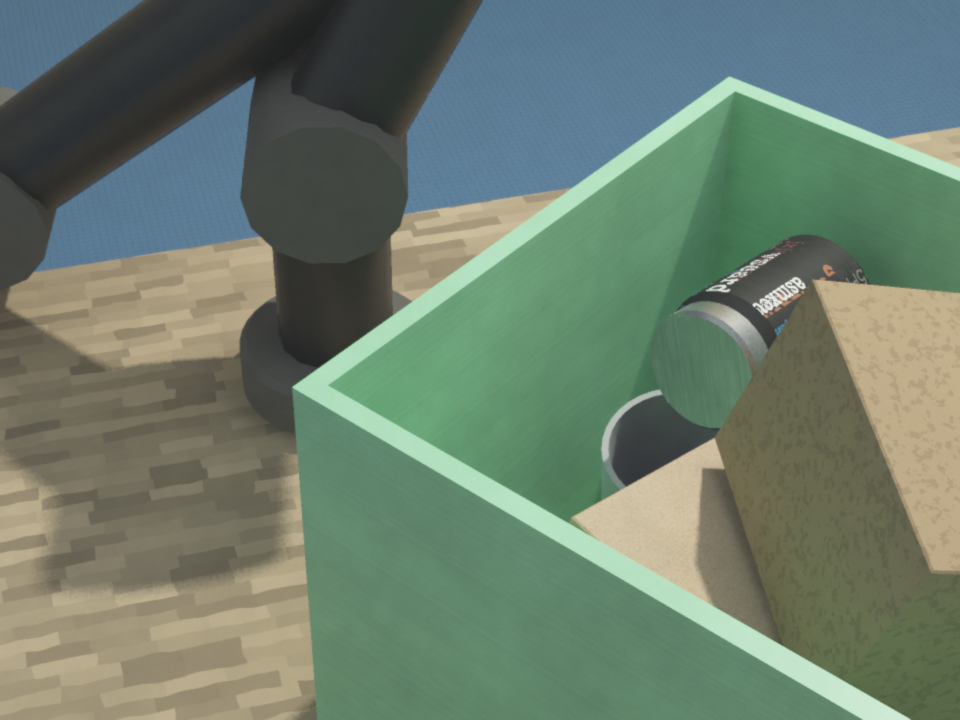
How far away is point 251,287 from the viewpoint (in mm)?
1065

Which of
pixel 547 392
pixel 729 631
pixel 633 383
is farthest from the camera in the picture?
pixel 633 383

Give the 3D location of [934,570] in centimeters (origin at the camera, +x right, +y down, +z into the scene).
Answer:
(14.6, 6.8, 55.8)

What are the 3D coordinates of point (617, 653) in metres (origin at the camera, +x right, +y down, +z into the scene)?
(0.048, 0.102, 0.604)

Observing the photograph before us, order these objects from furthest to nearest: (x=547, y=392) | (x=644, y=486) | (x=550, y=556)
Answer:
(x=547, y=392) > (x=644, y=486) > (x=550, y=556)

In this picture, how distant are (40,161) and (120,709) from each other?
30.6 centimetres

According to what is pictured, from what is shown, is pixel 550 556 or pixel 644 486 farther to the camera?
pixel 644 486

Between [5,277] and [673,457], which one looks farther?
[5,277]

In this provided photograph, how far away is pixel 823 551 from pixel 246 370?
1.401ft

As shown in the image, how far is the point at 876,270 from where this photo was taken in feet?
2.702

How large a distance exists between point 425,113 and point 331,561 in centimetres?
177.2

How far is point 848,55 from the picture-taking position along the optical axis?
2559mm

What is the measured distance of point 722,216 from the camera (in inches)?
34.25

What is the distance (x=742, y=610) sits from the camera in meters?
0.656

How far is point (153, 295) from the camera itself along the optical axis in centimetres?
105.7

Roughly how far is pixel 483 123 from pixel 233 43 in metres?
1.555

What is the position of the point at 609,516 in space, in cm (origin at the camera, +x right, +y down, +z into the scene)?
(5.0, 6.1, 67.3)

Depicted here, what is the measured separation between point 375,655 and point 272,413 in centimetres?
26.7

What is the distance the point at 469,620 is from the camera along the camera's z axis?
2.152 ft

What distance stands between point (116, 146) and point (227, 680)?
0.293m

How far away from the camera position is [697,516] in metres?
0.687

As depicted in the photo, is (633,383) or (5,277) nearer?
(633,383)

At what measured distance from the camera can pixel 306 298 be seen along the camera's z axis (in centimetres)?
92.3
